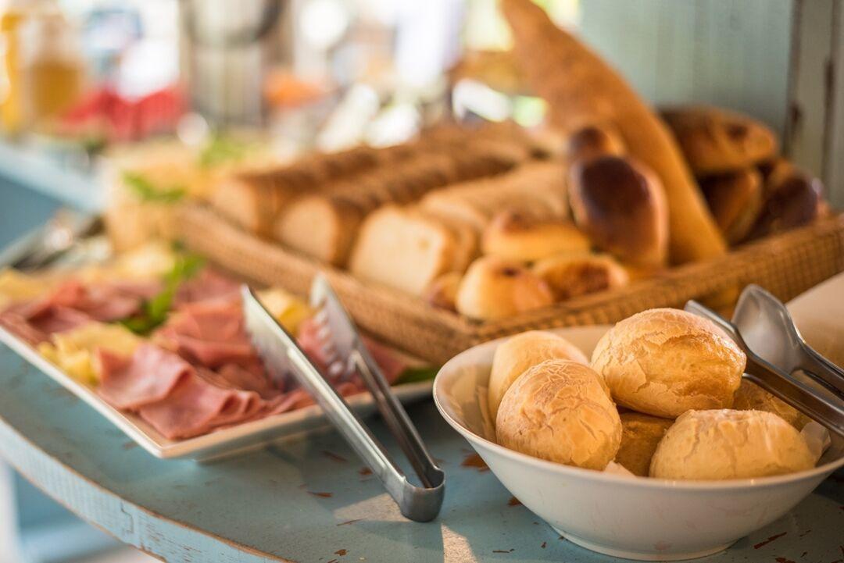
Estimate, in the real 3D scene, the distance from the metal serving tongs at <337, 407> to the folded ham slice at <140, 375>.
About 189 mm

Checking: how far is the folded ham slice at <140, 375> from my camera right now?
About 992 mm

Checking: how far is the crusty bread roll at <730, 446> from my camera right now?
About 748 mm

